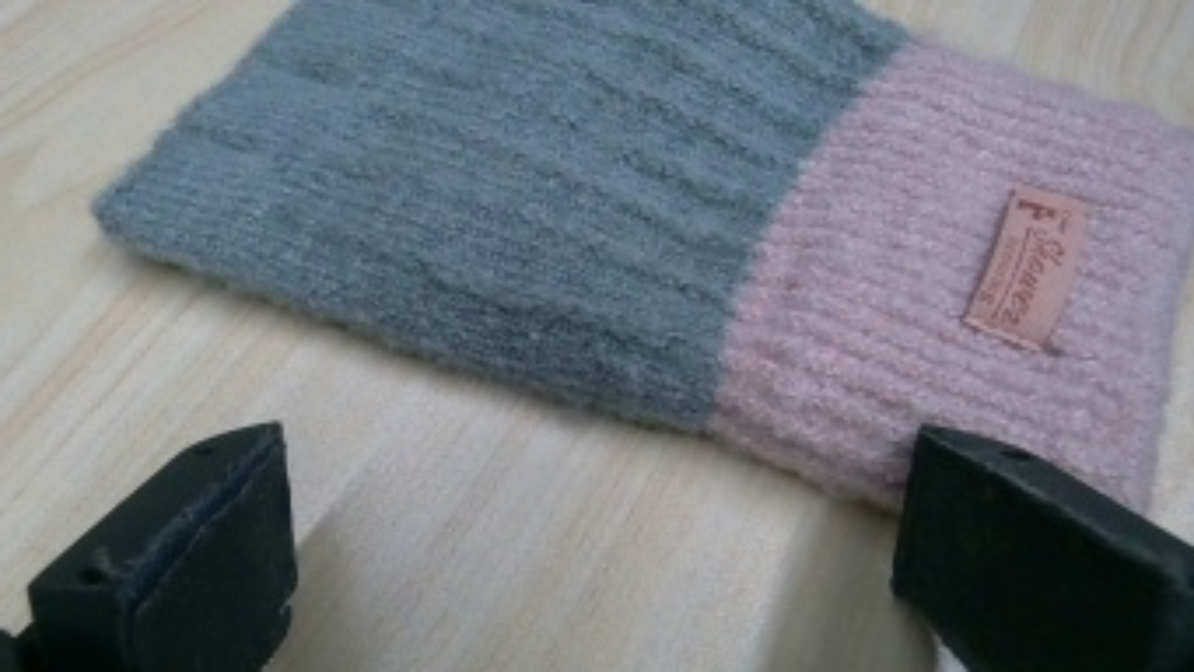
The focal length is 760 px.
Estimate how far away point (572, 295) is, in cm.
11.5
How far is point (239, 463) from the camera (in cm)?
7.8
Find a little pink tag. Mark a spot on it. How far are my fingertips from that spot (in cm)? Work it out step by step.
Where the fingertips would meet: pixel (593, 470), depth ≈ 11.4 cm
Little pink tag: pixel (1020, 295), depth ≈ 11.1 cm
Forward = object depth − fingertip depth = 11.1 − 11.4 = -0.3 cm
Right of the fingertips ≈ 6.3 cm
Down from the fingertips ≈ -2.6 cm
Total distance = √(forward² + right² + down²) = √((-0.3)² + 6.3² + (-2.6)²) = 6.8 cm
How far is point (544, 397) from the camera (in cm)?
11.6
